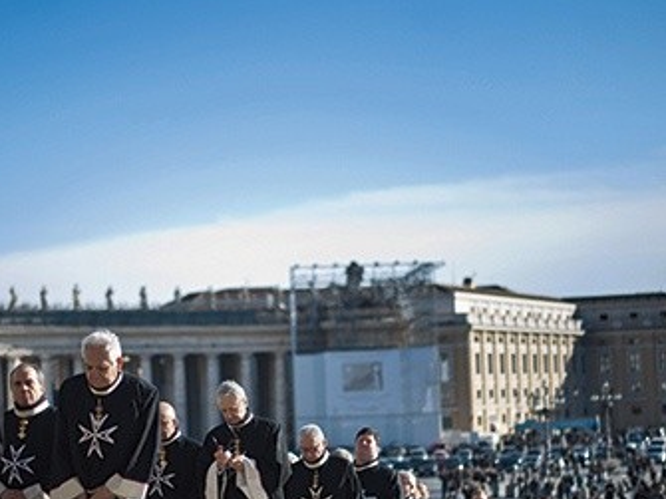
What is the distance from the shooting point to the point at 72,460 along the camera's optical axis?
10060 mm

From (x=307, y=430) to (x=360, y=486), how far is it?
70 centimetres

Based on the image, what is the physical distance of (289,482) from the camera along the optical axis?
13.4m

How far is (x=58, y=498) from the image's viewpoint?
32.9ft

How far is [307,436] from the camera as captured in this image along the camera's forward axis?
13479 millimetres

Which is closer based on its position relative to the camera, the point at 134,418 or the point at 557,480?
the point at 134,418

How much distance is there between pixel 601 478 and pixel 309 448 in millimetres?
54347

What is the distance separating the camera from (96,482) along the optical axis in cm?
993

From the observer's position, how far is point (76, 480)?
1003cm

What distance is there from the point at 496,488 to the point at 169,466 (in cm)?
4862

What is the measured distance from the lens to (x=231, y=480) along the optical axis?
481 inches

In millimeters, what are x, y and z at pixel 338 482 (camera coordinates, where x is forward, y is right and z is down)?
(13365, 47, 1819)

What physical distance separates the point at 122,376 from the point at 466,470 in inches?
2162

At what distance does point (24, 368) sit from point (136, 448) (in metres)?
2.00

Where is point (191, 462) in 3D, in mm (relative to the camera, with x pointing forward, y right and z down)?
(12332, -1021, 1541)

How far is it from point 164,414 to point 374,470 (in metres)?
2.81

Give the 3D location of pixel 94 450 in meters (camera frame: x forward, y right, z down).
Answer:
(9.99, -1.40, 1.18)

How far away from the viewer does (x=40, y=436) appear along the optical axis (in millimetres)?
11315

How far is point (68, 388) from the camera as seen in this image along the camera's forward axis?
33.4ft
